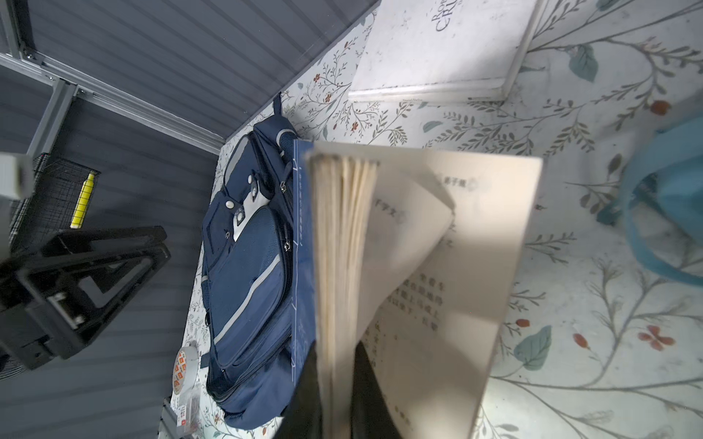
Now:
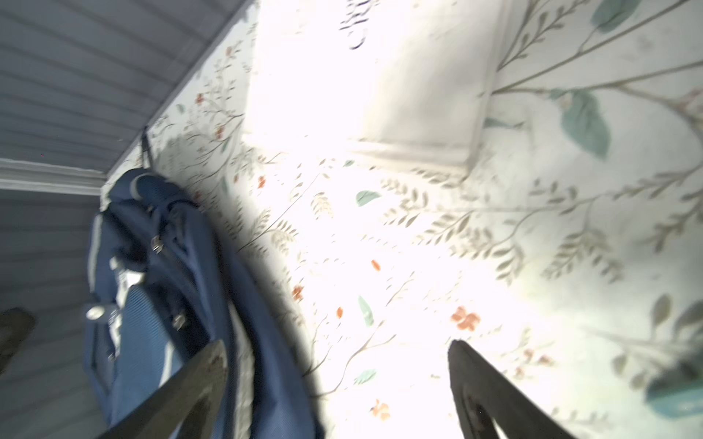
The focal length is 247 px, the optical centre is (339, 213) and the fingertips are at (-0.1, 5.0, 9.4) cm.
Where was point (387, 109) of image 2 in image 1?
[455, 63]
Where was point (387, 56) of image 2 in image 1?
[461, 32]
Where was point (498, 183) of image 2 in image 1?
[523, 104]
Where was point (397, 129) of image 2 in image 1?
[460, 74]
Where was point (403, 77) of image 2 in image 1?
[469, 43]
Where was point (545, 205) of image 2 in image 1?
[551, 113]
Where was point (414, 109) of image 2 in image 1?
[473, 61]
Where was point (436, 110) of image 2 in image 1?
[488, 60]
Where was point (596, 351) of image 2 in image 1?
[571, 195]
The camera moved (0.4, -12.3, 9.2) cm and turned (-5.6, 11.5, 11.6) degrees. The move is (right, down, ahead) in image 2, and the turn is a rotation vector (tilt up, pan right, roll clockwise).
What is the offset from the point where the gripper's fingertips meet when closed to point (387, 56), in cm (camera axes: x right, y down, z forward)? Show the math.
Same point in image 1: (461, 32)
Lens distortion: small, but non-square pixels can throw off triangulation
Depth ≈ 16.4 cm
Right of the camera ≈ 3.2 cm
Down from the camera ≈ -9.8 cm
From the fingertips = (right, down, depth) - fingertips = (3.2, -9.8, 16.4) - (-0.1, 5.0, 9.4) = (3.3, -14.8, 7.0) cm
Would the fingertips close on that exact spot? no
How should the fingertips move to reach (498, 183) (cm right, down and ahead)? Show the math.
Same point in image 1: (523, 104)
Lens distortion: small
Corrected for the turn = (523, 104) rotated by (5.6, -11.5, -11.6) degrees = (437, 59)
Parallax in y = 59 - 183 = -124 px
Pixels from centre = 59 - 213 = -154 px
Depth = (focal length * move down - pixels from centre * move ahead) / parallax = (247 * (-12.3) - (-154) * 9.2) / (-124) = (-3038.1 - (-1416.8)) / (-124) = -1621.3 / (-124) = 13.1 cm
Right of the camera = (x - centre x) * depth / focal length = (498 - 339) * 13.1 / 247 = 8.4 cm
Down from the camera = (y - centre y) * depth / focal length = (183 - 213) * 13.1 / 247 = -1.6 cm
From the fingertips = (right, down, depth) - fingertips = (8.4, -1.6, 13.1) - (-0.1, 5.0, 9.4) = (8.5, -6.6, 3.7) cm
Would the fingertips close on that exact spot? no
